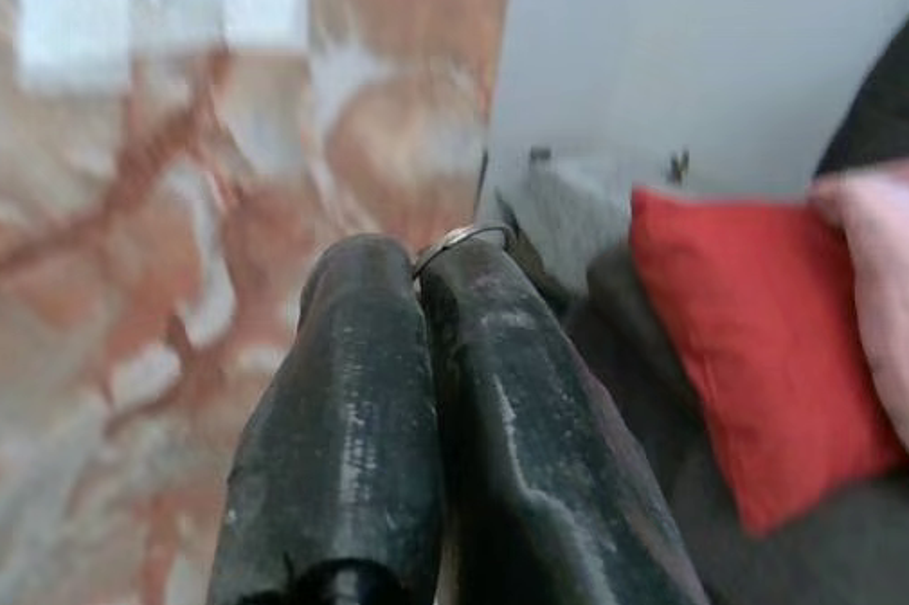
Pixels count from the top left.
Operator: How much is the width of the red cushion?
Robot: The width across the red cushion works out to 19.4 cm.
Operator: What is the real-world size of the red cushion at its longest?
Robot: Judging from the image, the red cushion is about 34.7 cm long.
